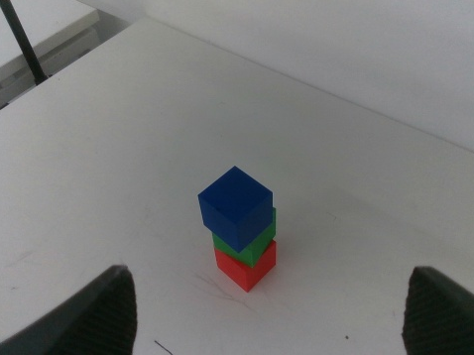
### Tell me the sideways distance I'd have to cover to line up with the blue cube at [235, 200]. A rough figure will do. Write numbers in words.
eighteen millimetres to the left

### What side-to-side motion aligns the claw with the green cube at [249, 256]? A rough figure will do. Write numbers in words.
four millimetres to the left

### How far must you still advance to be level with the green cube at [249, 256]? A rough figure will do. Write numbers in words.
three hundred ten millimetres

